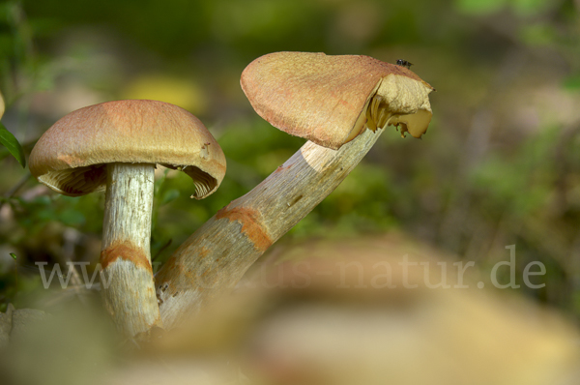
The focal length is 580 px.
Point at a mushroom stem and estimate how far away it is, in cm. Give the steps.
Position in the image: (252, 226)
Edge pixels: (159, 306), (380, 128)
Size in pixels = √((380 − 159)² + (306 − 128)²) = 284 px
Actual size ≈ 9.9 cm
Depth = focal length × actual size ÷ size in pixels = 580 × 9.9 ÷ 284 = 20.2 cm
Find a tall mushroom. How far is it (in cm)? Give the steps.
Position in the image: (304, 174)
Edge pixels: (161, 317), (380, 62)
Size in pixels = √((380 − 161)² + (317 − 62)²) = 336 px
Actual size ≈ 11.1 cm
Depth = focal length × actual size ÷ size in pixels = 580 × 11.1 ÷ 336 = 19.2 cm
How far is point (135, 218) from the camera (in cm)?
19.2
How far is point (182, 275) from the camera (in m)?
0.196
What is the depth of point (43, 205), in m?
0.240
